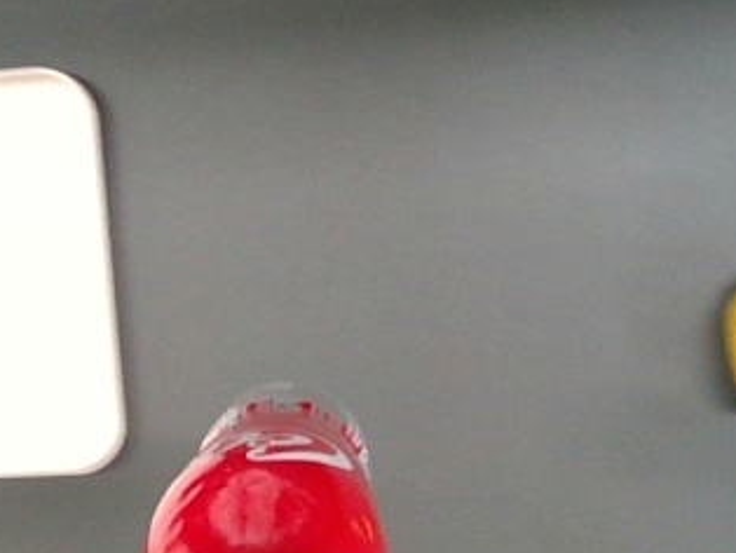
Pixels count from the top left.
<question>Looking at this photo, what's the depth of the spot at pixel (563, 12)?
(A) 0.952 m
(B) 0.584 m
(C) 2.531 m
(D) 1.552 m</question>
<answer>(B)</answer>
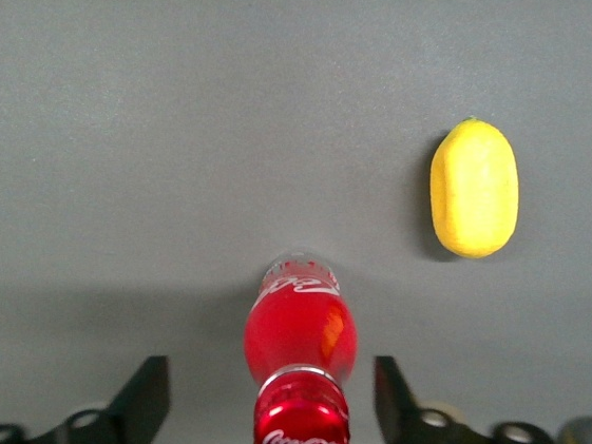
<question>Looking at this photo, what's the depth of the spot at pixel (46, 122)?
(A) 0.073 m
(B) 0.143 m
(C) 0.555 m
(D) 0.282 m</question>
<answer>(D)</answer>
